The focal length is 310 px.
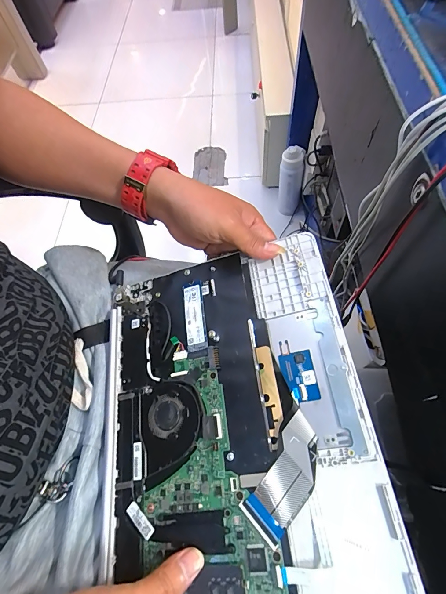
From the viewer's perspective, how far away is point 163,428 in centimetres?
28.7

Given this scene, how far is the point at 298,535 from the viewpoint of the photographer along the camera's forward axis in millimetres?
226

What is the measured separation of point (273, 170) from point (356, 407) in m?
1.19

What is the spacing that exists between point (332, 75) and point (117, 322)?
69.0 cm

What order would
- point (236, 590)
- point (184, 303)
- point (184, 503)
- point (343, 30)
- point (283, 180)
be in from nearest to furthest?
1. point (236, 590)
2. point (184, 503)
3. point (184, 303)
4. point (343, 30)
5. point (283, 180)

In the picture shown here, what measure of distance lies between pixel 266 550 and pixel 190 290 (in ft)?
0.75

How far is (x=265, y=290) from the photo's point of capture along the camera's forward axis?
311 millimetres

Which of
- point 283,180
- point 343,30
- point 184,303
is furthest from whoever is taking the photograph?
point 283,180

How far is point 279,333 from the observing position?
0.29 meters

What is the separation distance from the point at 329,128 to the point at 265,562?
0.88 meters

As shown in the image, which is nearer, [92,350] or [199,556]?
[199,556]

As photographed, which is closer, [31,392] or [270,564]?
[270,564]

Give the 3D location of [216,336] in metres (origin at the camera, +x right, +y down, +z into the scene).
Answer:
(-0.006, 0.039, 0.307)

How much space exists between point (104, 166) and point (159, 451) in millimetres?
280

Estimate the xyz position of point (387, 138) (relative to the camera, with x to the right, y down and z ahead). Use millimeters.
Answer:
(196, -189, 371)

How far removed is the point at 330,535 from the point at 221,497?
8.3 centimetres

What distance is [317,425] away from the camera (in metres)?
0.25

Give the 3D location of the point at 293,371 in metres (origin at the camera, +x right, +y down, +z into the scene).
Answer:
(0.062, 0.065, 0.273)

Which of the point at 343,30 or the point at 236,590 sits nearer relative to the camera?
the point at 236,590

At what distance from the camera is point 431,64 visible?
0.947ft

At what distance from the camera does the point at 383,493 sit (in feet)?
0.72

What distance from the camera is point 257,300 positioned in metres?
0.31

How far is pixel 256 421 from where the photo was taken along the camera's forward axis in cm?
26.5
